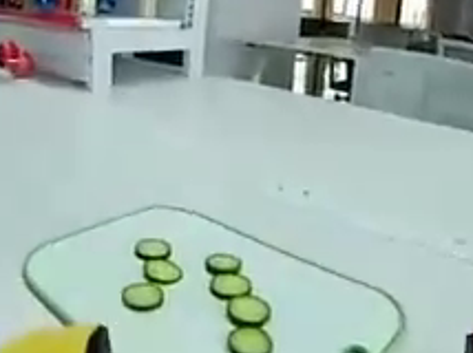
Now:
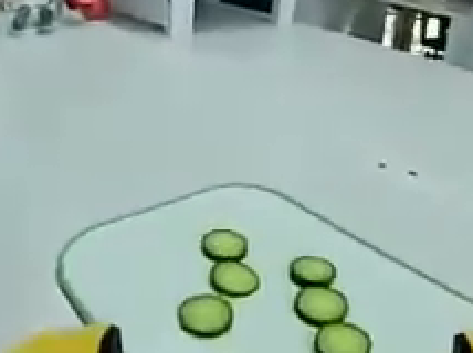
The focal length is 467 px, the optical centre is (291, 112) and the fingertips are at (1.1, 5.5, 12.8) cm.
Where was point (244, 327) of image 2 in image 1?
[172, 302]
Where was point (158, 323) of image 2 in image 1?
[107, 303]
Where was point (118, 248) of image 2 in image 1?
[70, 255]
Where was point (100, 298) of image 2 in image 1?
[61, 290]
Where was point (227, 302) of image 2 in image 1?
[159, 287]
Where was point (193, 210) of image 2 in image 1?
[127, 226]
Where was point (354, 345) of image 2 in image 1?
[258, 310]
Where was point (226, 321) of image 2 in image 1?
[159, 299]
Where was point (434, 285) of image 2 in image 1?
[322, 271]
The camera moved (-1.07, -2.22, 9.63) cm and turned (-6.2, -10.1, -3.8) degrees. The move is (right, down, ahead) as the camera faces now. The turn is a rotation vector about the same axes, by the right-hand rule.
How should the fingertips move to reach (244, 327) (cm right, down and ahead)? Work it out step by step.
Match in image 1: (172, 302)
Lens distortion: noticeable, but triangulation still works here
Without the rotation = (172, 302) rotated by (6.2, 10.1, 3.8) degrees = (250, 236)
Disparity in y = 236 - 327 = -91 px
Pixels from centre = 236 - 112 = 124 px
Depth = (focal length * move down - pixels from centre * move ahead) / disparity = (467 * (-2.22) - 124 * 9.63) / (-91) = (-1036.74 - 1194.12) / (-91) = -2230.86 / (-91) = 24.5 cm
Right of the camera: about -2.7 cm
Down from the camera: about 12.3 cm
Offset = (right, down, depth) - fingertips = (-2.7, 12.3, 24.5) - (1.1, 5.5, 12.8) = (-3.8, 6.8, 11.7) cm
Is that point where the fingertips would close? no
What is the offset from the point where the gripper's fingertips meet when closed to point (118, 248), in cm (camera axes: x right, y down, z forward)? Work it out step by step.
Match in image 1: (70, 255)
Lens distortion: too large to triangulate
Estimated depth: about 30.4 cm
Right of the camera: about -12.3 cm
Down from the camera: about 9.7 cm
Offset = (right, down, depth) - fingertips = (-12.3, 9.7, 30.4) - (1.1, 5.5, 12.8) = (-13.4, 4.2, 17.6) cm
Is that point where the fingertips would close? no
